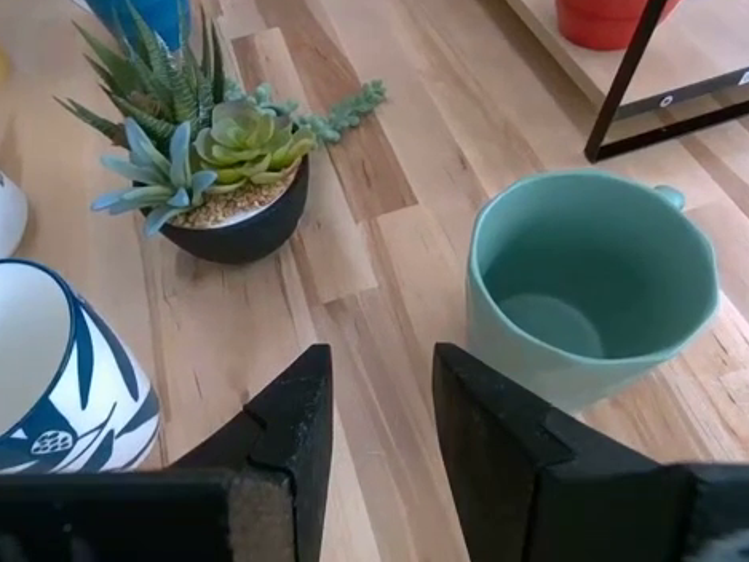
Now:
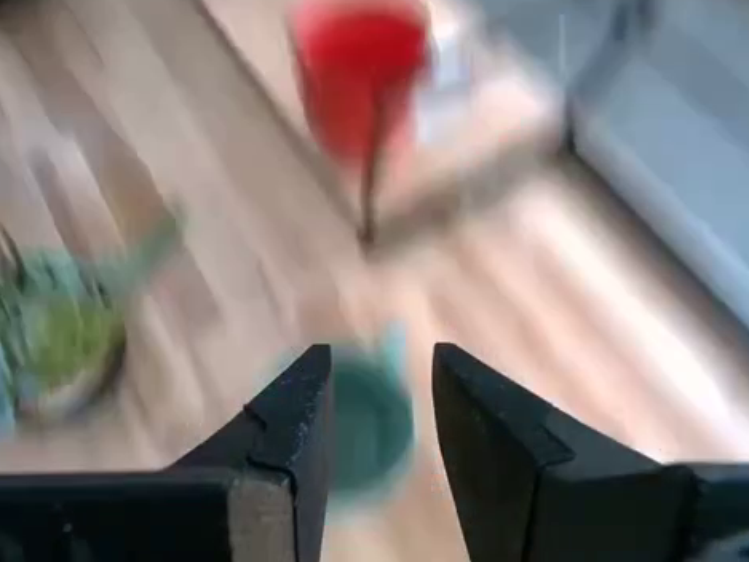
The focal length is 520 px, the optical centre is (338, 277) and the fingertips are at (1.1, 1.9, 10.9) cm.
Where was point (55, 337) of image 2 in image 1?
[242, 145]
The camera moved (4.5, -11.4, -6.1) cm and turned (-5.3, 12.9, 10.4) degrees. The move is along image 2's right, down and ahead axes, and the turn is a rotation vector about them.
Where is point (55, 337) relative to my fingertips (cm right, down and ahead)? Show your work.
Match in image 1: (242, 145)
Lens distortion: small
Without the rotation = (242, 145) rotated by (5.3, -12.9, -10.4) degrees = (79, 113)
Disparity in y = 113 - 337 = -224 px
Pixels from centre = 113 - 277 = -164 px
Depth = (focal length * move down - pixels from centre * move ahead) / disparity = (520 * (-11.4) - (-164) * (-6.1)) / (-224) = (-5928 - 1000.4) / (-224) = -6928.4 / (-224) = 30.9 cm
Right of the camera ~ -17.0 cm
Down from the camera ~ 3.6 cm
From the fingertips = (right, down, depth) - fingertips = (-17.0, 3.6, 30.9) - (1.1, 1.9, 10.9) = (-18.1, 1.7, 20.0) cm
Is that point where the fingertips would close? no
